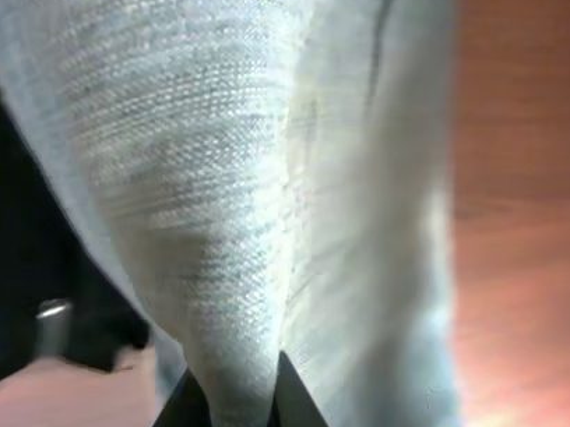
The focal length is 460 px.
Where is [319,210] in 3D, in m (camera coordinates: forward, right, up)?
(0.364, 0.026, 0.003)

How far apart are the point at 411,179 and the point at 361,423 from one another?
22.5 centimetres

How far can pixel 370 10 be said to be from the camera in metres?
0.363

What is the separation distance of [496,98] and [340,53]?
0.175 m

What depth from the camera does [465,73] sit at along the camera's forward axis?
1.371 feet

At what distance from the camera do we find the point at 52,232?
0.737ft

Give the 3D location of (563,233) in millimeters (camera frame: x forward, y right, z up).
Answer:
(505, 294, -21)

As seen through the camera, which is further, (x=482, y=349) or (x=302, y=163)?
(x=482, y=349)

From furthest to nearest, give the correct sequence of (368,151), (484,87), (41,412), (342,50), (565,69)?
(565,69)
(484,87)
(368,151)
(342,50)
(41,412)

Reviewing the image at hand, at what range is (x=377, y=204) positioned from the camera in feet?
1.303

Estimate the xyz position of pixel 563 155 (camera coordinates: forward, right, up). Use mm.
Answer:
(489, 285, 60)

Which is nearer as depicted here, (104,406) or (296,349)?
(104,406)

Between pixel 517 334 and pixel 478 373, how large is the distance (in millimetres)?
62

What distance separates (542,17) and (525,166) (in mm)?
142

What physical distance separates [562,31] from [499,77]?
0.305 ft

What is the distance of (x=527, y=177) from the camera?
0.469 meters

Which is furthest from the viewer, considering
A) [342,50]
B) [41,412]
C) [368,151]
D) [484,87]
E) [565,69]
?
[565,69]

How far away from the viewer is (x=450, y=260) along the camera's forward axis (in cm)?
44.1

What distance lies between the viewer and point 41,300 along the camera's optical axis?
22.8 centimetres

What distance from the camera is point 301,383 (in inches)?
3.05

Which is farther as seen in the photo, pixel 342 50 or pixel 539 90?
pixel 539 90

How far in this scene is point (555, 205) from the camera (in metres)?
0.494

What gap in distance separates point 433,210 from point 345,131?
0.395ft
